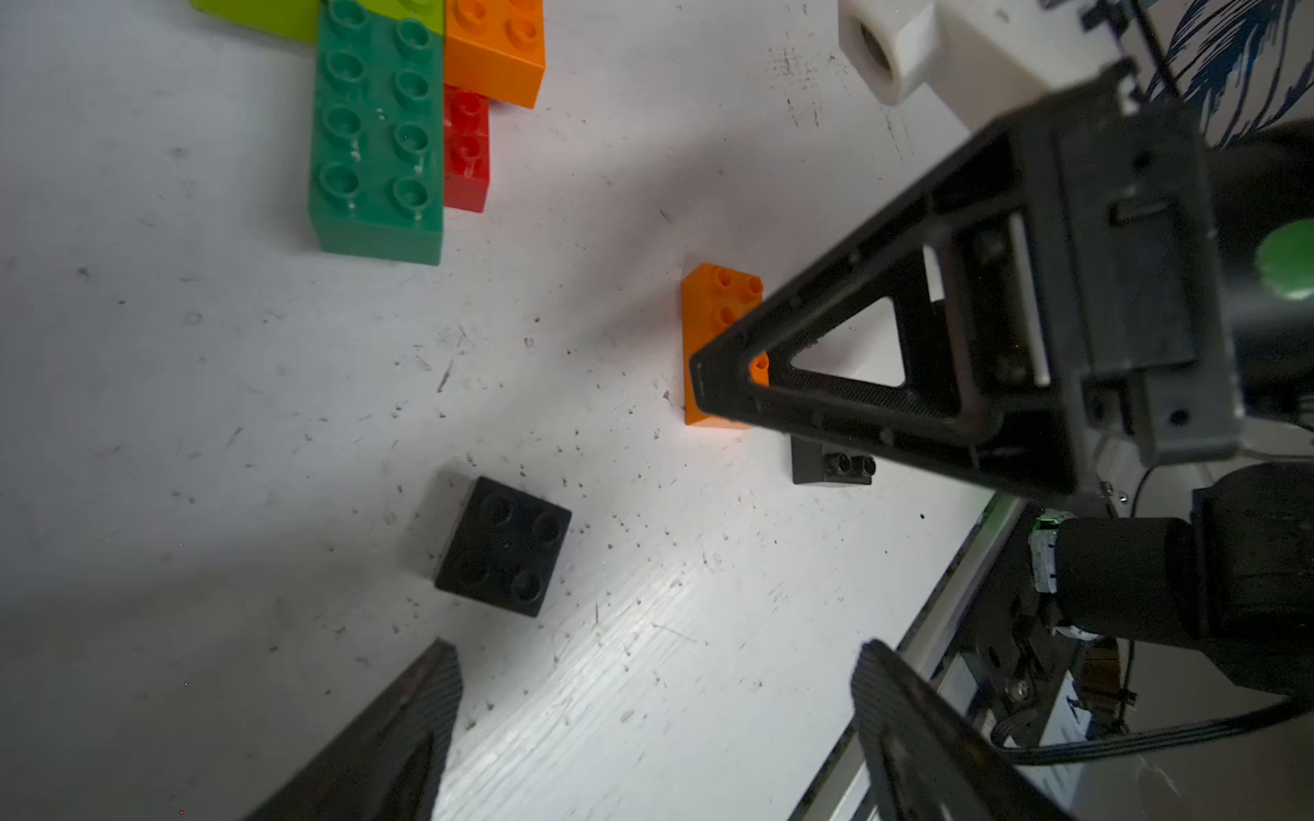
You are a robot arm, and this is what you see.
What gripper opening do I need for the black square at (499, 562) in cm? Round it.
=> 3 centimetres
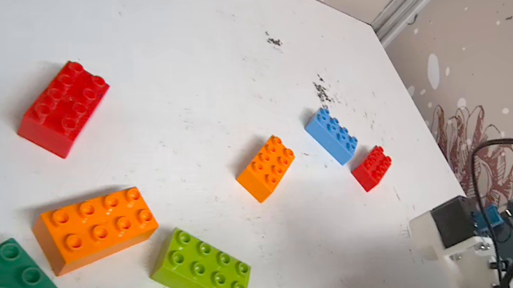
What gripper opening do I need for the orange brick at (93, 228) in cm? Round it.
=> 3 centimetres
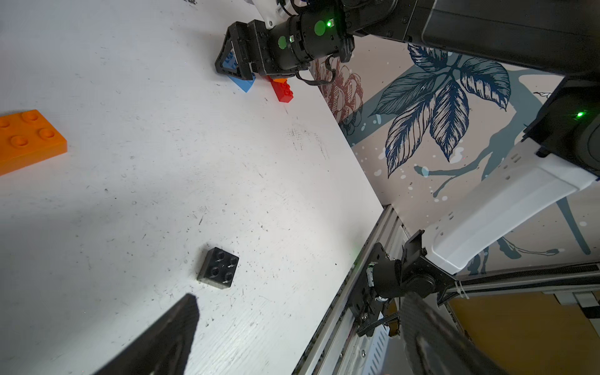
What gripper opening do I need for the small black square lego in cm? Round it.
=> 3 centimetres
